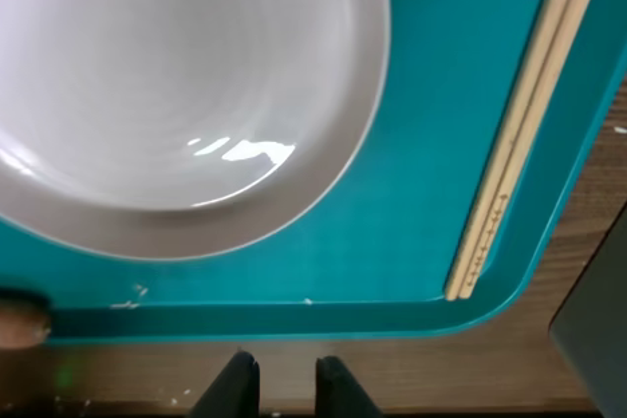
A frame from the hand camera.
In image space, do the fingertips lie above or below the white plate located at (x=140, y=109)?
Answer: below
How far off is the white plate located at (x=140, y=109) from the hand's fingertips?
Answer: approximately 131 mm
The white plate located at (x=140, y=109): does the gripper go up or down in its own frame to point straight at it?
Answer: up
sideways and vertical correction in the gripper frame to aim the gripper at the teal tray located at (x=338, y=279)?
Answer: right 29 mm / down 67 mm
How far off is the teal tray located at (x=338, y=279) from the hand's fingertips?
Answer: approximately 155 mm
